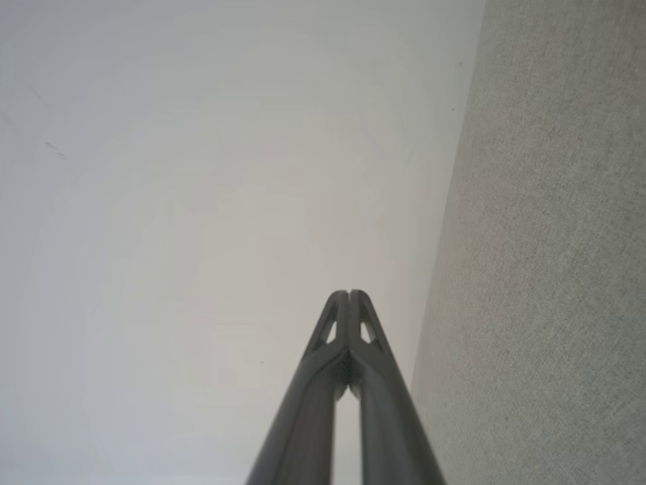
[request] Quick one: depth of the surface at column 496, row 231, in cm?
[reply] Estimated at 24.4 cm.
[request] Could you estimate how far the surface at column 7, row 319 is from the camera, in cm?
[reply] The surface at column 7, row 319 sits about 68.2 cm away.
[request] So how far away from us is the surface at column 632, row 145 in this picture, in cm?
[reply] I'd estimate 13.0 cm.
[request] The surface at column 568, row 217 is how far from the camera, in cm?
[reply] Maybe 16.8 cm.
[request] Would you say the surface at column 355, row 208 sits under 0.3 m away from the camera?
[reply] Nope
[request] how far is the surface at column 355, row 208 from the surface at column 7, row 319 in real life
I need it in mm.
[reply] Straight line: 725 mm.
